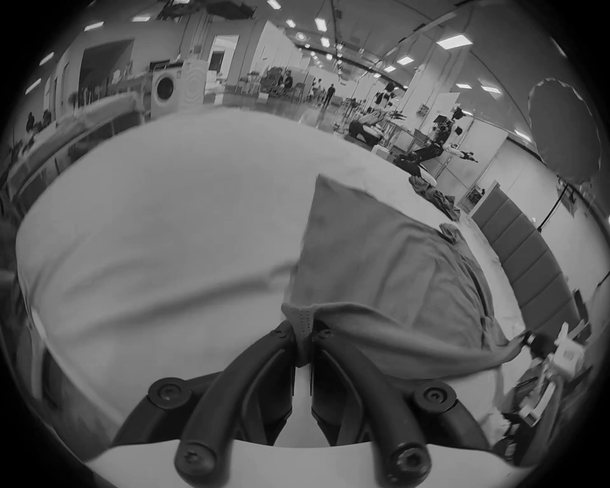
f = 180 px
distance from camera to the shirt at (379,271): 25.6 cm
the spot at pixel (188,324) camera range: 14.4 cm
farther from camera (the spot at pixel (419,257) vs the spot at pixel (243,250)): the spot at pixel (419,257)
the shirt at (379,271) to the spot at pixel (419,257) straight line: 13.6 cm
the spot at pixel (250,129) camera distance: 55.5 cm
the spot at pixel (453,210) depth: 68.9 cm
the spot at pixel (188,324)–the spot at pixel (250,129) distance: 65.4 cm
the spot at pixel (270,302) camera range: 19.0 cm
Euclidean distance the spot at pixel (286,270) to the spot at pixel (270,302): 4.8 cm
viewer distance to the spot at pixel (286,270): 22.2 cm
